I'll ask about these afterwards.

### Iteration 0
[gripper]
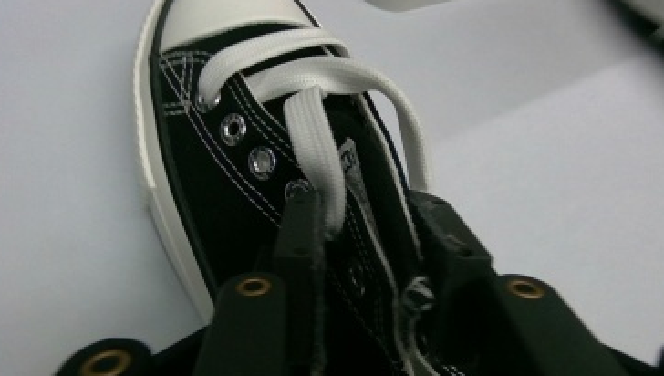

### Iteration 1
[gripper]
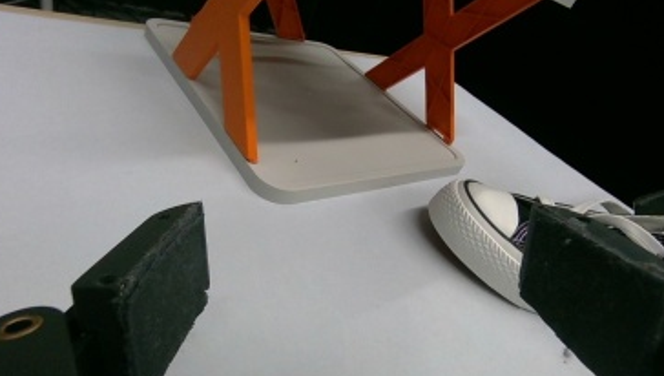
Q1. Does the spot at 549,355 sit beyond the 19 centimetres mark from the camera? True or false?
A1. True

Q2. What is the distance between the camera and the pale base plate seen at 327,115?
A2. From where the picture was taken, the pale base plate seen at 327,115 is about 36.5 centimetres away.

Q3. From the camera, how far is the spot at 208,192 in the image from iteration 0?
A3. In camera coordinates, the spot at 208,192 in the image from iteration 0 has a depth of 10.7 centimetres.

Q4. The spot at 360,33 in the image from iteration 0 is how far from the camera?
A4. The spot at 360,33 in the image from iteration 0 is at a depth of 22.7 centimetres.

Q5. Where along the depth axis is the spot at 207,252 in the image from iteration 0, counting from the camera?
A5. In camera coordinates, the spot at 207,252 in the image from iteration 0 has a depth of 10.4 centimetres.

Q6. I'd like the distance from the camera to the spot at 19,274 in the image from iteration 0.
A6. Looking through the camera, the spot at 19,274 in the image from iteration 0 is about 13.0 centimetres away.

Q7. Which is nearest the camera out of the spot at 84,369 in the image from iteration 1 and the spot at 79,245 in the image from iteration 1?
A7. From the camera's viewpoint, the closer of the spot at 84,369 in the image from iteration 1 and the spot at 79,245 in the image from iteration 1 is the spot at 84,369 in the image from iteration 1.

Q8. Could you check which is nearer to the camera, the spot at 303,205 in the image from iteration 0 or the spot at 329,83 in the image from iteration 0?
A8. Between the spot at 303,205 in the image from iteration 0 and the spot at 329,83 in the image from iteration 0, the one that comes first in depth is the spot at 303,205 in the image from iteration 0.

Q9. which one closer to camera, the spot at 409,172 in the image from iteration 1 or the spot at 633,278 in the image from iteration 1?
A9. Of the spot at 409,172 in the image from iteration 1 and the spot at 633,278 in the image from iteration 1, the lower depth value goes to the spot at 633,278 in the image from iteration 1.

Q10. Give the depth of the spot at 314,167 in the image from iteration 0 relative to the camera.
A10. The range from the camera to the spot at 314,167 in the image from iteration 0 is 9.9 centimetres.

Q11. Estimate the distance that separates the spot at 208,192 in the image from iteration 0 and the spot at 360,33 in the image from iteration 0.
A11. Going straight from the spot at 208,192 in the image from iteration 0 to the spot at 360,33 in the image from iteration 0 covers 15.7 centimetres.

